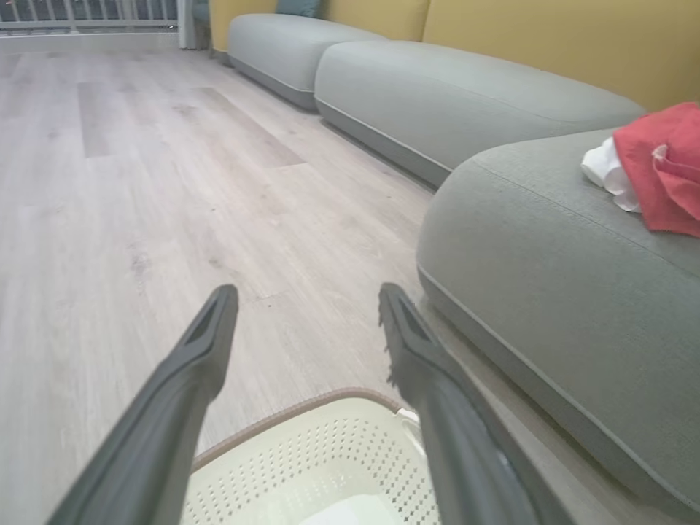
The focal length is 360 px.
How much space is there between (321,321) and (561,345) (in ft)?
1.37

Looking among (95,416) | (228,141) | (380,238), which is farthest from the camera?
(228,141)

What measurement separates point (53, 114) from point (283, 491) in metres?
1.96

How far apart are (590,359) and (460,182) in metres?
0.32

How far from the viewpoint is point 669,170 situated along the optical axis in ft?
1.34

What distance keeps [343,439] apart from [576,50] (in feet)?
5.03

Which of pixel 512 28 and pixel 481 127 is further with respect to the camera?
pixel 512 28

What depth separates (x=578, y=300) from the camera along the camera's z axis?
48.5 centimetres

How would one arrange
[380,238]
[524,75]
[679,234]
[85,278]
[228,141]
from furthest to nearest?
[228,141] > [524,75] > [380,238] > [85,278] > [679,234]

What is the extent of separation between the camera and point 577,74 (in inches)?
51.84

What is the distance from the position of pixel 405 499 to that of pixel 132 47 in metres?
3.93

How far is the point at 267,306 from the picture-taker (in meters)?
0.76

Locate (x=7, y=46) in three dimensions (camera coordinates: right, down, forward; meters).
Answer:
(-2.694, -1.710, 2.424)

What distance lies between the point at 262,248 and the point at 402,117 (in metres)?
0.73

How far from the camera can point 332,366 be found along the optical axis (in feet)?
2.17

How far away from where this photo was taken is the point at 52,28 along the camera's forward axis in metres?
2.67

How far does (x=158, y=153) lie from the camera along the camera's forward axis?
130.6 cm

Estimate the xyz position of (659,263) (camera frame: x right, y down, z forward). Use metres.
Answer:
(0.346, 0.001, 0.418)

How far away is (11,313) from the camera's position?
2.118 feet

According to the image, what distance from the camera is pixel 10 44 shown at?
242.7 centimetres

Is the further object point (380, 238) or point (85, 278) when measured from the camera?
point (380, 238)

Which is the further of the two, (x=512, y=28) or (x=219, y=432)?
(x=512, y=28)

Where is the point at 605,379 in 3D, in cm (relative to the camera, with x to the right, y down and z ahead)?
(32.5, 15.0, 47.9)
